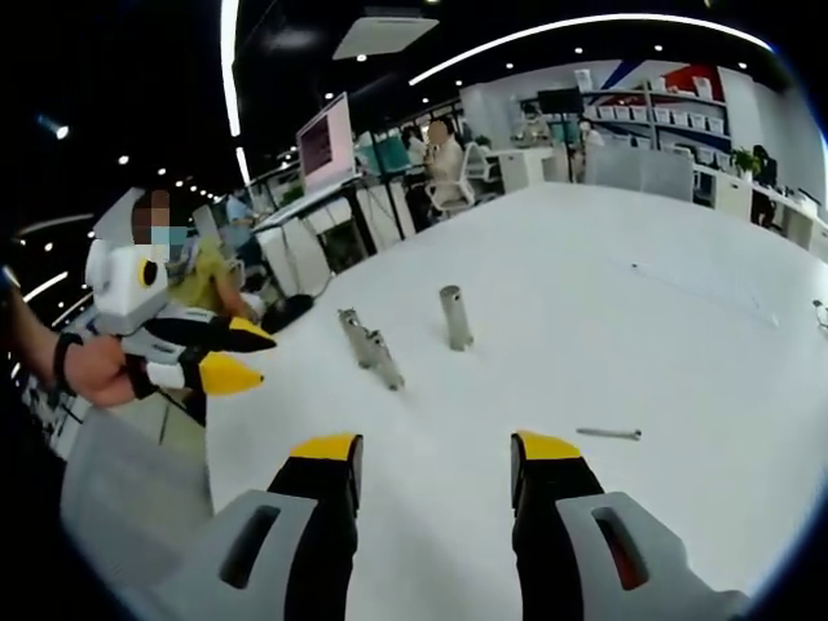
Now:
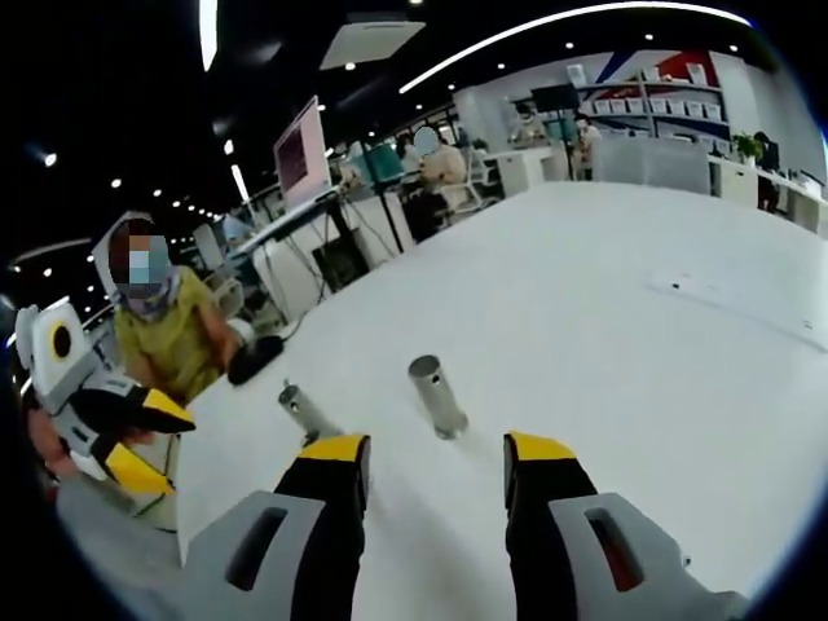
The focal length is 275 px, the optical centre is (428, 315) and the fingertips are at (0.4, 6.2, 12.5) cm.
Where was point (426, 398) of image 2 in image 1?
[447, 312]
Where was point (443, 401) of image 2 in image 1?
[459, 317]
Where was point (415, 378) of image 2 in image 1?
[443, 297]
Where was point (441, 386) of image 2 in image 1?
[459, 306]
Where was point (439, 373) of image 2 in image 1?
[459, 294]
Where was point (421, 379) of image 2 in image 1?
[446, 298]
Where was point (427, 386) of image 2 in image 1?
[450, 302]
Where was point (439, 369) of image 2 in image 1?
[459, 292]
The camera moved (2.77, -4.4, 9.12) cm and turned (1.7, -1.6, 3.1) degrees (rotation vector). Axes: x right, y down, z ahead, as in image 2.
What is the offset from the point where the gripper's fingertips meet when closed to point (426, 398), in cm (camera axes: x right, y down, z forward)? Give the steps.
Same point in image 1: (447, 312)
Lens distortion: small
Without the rotation = (447, 312) rotated by (-1.7, 1.6, -3.1) degrees = (455, 319)
Shift in y = 319 - 398 = -79 px
Pixels from centre = 319 - 315 = 4 px
Depth = (focal length * move down - pixels from centre * move ahead) / shift = (275 * (-4.4) - 4 * 9.12) / (-79) = (-1210 - 36.48) / (-79) = -1246.48 / (-79) = 15.8 cm
Right of the camera = (x - centre x) * depth / focal length = (426 - 428) * 15.8 / 275 = -0.1 cm
Down from the camera = (y - centre y) * depth / focal length = (398 - 315) * 15.8 / 275 = 4.8 cm
Offset = (right, down, depth) - fingertips = (-0.1, 4.8, 15.8) - (0.4, 6.2, 12.5) = (-0.5, -1.4, 3.3) cm
Between the fingers? no
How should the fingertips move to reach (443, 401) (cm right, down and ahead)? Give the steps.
Same point in image 1: (459, 317)
Lens distortion: small
Without the rotation = (459, 317) rotated by (-1.7, 1.6, -3.1) degrees = (467, 323)
Shift in y = 323 - 401 = -78 px
Pixels from centre = 323 - 315 = 8 px
Depth = (focal length * move down - pixels from centre * move ahead) / shift = (275 * (-4.4) - 8 * 9.12) / (-78) = (-1210 - 72.96) / (-78) = -1282.96 / (-78) = 16.4 cm
Right of the camera ~ 0.9 cm
Down from the camera ~ 5.3 cm
Offset = (right, down, depth) - fingertips = (0.9, 5.3, 16.4) - (0.4, 6.2, 12.5) = (0.5, -0.9, 3.9) cm
Between the fingers? no
